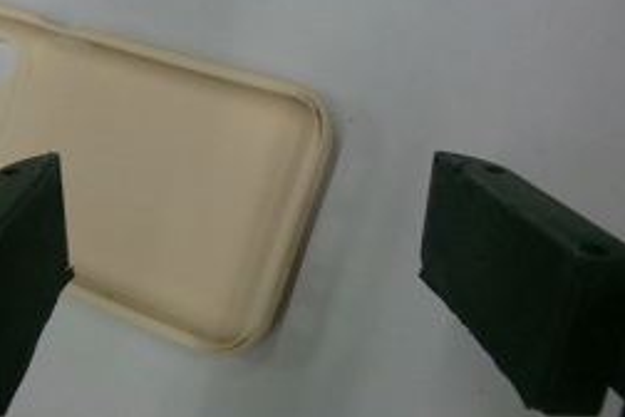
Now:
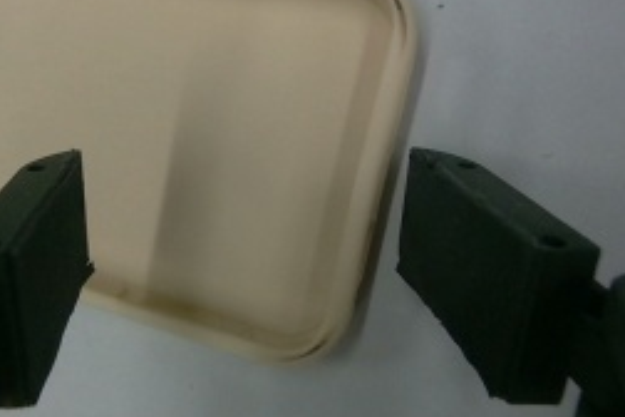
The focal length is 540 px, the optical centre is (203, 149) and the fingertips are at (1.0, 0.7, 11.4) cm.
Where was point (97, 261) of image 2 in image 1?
[77, 267]
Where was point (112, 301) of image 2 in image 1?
[102, 299]
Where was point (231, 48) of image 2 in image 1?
[206, 129]
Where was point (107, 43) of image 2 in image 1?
[120, 114]
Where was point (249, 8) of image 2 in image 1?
[221, 104]
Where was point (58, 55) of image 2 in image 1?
[83, 118]
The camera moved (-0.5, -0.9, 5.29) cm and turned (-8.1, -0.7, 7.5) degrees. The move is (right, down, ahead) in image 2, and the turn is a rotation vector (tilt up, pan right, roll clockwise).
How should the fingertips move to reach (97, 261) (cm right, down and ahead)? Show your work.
In image 1: (77, 267)
Lens distortion: small
Without the rotation = (77, 267) rotated by (8.1, 0.7, -7.5) degrees = (98, 203)
Parallax in y = 203 - 261 = -58 px
Pixels from centre = 203 - 149 = 54 px
Depth = (focal length · move down - pixels from centre · move ahead) / parallax = (540 · (-0.9) - 54 · 5.29) / (-58) = (-486 - 285.66) / (-58) = -771.66 / (-58) = 13.3 cm
Right of the camera = (x - centre x) · depth / focal length = (97 - 203) · 13.3 / 540 = -2.6 cm
Down from the camera = (y - centre y) · depth / focal length = (261 - 149) · 13.3 / 540 = 2.8 cm
Offset = (right, down, depth) - fingertips = (-2.6, 2.8, 13.3) - (1.0, 0.7, 11.4) = (-3.6, 2.1, 1.9) cm
Between the fingers? no
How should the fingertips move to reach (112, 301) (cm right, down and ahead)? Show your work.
In image 1: (102, 299)
Lens distortion: small
Without the rotation = (102, 299) rotated by (8.1, 0.7, -7.5) degrees = (127, 230)
Parallax in y = 230 - 301 = -71 px
Pixels from centre = 230 - 149 = 81 px
Depth = (focal length · move down - pixels from centre · move ahead) / parallax = (540 · (-0.9) - 81 · 5.29) / (-71) = (-486 - 428.49) / (-71) = -914.49 / (-71) = 12.9 cm
Right of the camera = (x - centre x) · depth / focal length = (112 - 203) · 12.9 / 540 = -2.2 cm
Down from the camera = (y - centre y) · depth / focal length = (301 - 149) · 12.9 / 540 = 3.6 cm
Offset = (right, down, depth) - fingertips = (-2.2, 3.6, 12.9) - (1.0, 0.7, 11.4) = (-3.2, 2.9, 1.5) cm
Between the fingers? no
